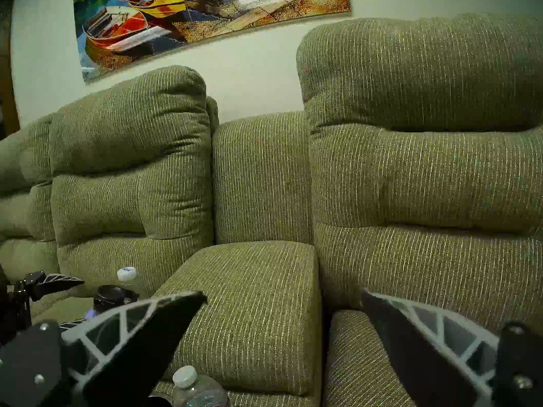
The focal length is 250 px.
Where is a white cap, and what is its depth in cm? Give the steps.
Position in the image: (184, 377)
Edges: (173, 382), (196, 371)
Size in the image = √((196 - 173)² + (382 - 371)²) = 25 px
True size ≈ 2.7 cm
Distance = focal length · true size / size in the image = 250 · 2.7 / 25 = 27.0 cm
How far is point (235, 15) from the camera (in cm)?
80.7
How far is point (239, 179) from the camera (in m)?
0.704
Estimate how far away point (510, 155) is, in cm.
36.6
